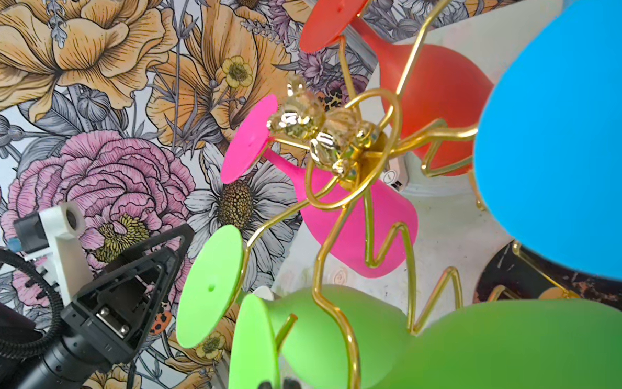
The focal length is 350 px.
farther from lens, point x=108, y=257 or point x=13, y=173: point x=108, y=257
point x=48, y=337 or point x=255, y=196 farther away: point x=255, y=196
closer: point x=224, y=65 or point x=440, y=323: point x=440, y=323
Distance (point x=13, y=173, point x=48, y=337): 14.7 inches
depth to point x=75, y=51: 21.7 inches
